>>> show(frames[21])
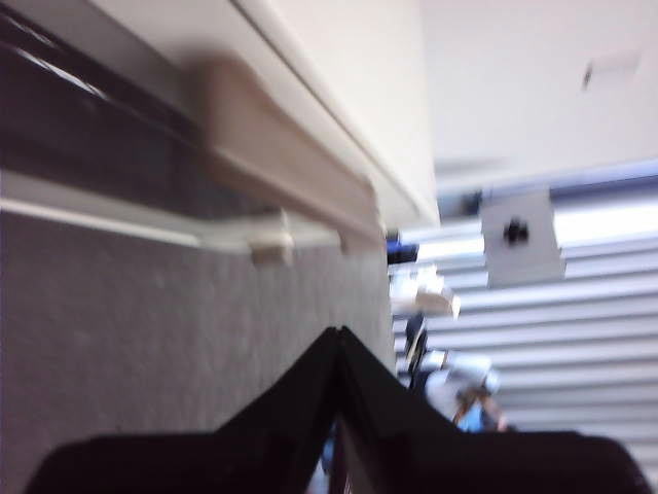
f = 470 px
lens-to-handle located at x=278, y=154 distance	13 centimetres
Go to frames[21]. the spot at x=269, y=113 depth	13 centimetres
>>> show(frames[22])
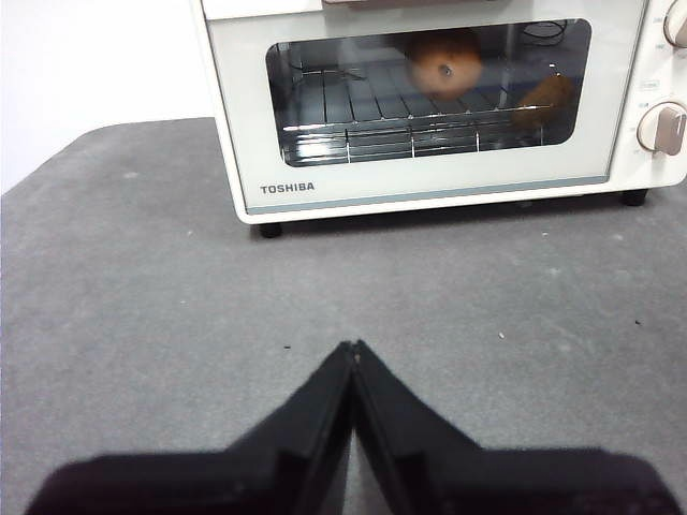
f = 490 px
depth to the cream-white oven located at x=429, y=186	39 centimetres
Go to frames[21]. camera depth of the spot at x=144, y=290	34 centimetres
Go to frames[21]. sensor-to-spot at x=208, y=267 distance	42 centimetres
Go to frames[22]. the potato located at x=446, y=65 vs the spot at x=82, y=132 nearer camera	the potato located at x=446, y=65
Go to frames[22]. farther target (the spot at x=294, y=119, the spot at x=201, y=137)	the spot at x=201, y=137
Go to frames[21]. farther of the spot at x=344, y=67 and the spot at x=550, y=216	the spot at x=550, y=216
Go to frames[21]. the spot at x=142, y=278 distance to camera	34 centimetres
